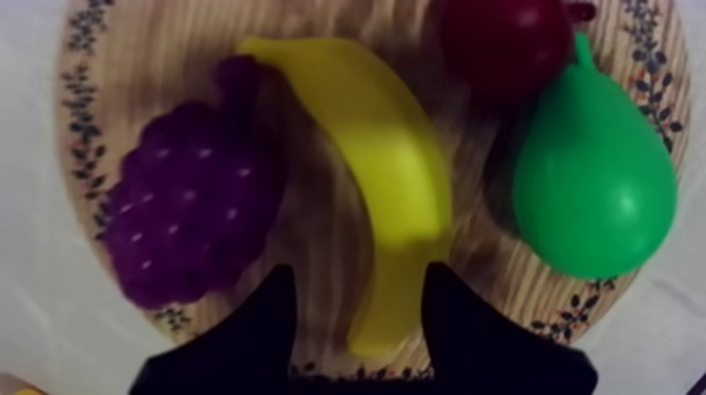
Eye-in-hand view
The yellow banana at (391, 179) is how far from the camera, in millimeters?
approx. 148 mm
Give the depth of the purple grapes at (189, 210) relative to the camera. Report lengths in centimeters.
approx. 13.9 cm
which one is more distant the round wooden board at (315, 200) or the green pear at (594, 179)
the round wooden board
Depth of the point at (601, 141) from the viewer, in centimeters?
approx. 11.9 cm
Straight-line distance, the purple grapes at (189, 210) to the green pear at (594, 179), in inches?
approx. 5.6 in
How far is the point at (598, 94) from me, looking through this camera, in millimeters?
approx. 128 mm
